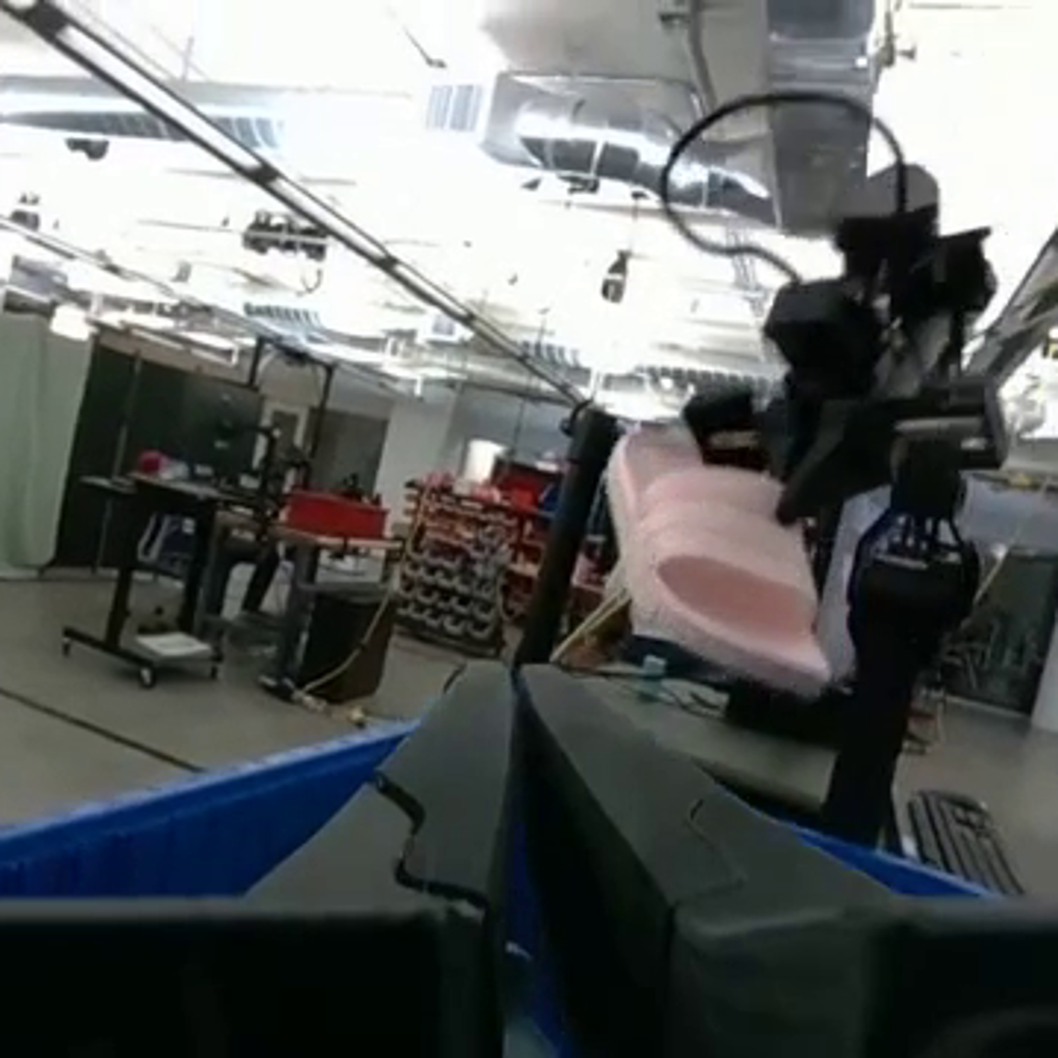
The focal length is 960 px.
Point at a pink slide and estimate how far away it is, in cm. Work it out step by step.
Pixel: (718, 568)
Endpoints: (626, 583), (804, 547)
Apparent size = √((804 − 626)² + (583 − 547)²) = 182 px
Physical size ≈ 10.2 cm
Distance = focal length × physical size / apparent size = 960 × 10.2 / 182 = 53.8 cm
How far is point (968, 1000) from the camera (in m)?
0.036
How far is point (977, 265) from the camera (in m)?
0.529
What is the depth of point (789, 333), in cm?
55.0
